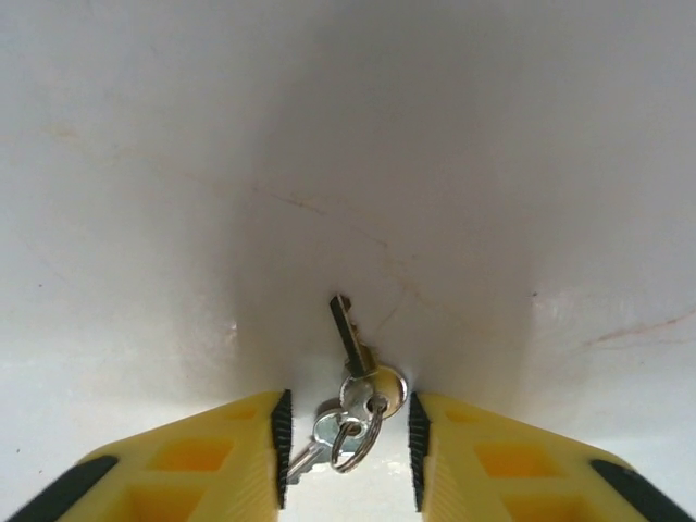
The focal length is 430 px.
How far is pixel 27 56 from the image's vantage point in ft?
0.241

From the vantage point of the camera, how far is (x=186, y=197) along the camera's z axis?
8.0 centimetres

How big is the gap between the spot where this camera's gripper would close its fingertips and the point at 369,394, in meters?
0.008

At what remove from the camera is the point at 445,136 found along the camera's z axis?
71mm

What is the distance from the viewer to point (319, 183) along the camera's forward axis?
76 millimetres

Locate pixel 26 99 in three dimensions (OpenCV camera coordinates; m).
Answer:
(-0.058, -0.029, 0.076)

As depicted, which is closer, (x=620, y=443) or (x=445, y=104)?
(x=445, y=104)

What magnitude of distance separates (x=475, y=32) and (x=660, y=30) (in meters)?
0.026

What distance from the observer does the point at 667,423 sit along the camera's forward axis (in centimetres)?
8.7

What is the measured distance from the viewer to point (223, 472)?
6.1 cm

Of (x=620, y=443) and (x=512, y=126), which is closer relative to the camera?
(x=512, y=126)

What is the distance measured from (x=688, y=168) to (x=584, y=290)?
1.01 inches

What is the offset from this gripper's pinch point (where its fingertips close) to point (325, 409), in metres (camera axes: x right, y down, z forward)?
(-0.006, 0.000, 0.002)

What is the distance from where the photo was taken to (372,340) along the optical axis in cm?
8.7

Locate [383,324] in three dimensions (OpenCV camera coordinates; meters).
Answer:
(0.008, 0.013, 0.086)

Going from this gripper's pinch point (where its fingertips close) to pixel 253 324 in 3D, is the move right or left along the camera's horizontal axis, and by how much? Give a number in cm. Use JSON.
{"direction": "left", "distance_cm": 2.1}

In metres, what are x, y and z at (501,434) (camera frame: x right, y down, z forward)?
(0.027, 0.030, 0.072)

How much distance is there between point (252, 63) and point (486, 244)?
0.051m

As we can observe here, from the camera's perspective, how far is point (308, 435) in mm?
99

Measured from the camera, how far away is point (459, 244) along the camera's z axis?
7.8cm

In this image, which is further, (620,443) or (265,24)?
(620,443)

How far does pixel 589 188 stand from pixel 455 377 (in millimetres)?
44

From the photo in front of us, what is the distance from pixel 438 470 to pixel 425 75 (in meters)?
0.063

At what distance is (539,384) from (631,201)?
0.040m

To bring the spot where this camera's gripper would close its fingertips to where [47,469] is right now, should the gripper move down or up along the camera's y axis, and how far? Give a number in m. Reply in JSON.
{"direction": "down", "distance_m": 0.023}
